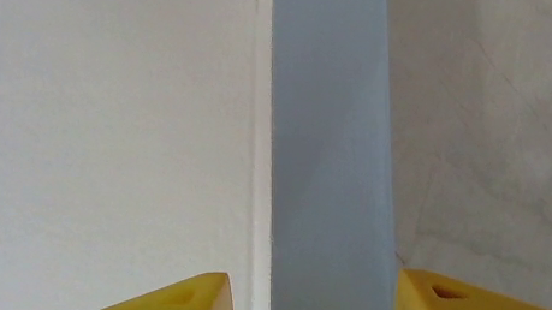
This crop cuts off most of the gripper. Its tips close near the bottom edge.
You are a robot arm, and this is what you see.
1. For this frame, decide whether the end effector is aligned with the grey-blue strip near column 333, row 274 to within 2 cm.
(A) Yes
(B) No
A
